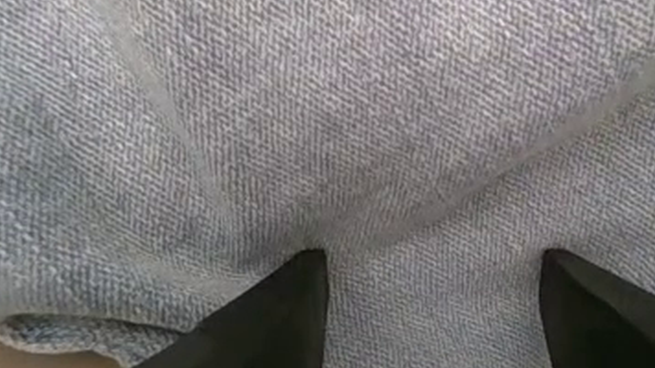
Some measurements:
Question: Up or down, going by the wrist camera, to point the end effector at the blue cloth at column 436, row 37?
Answer: up

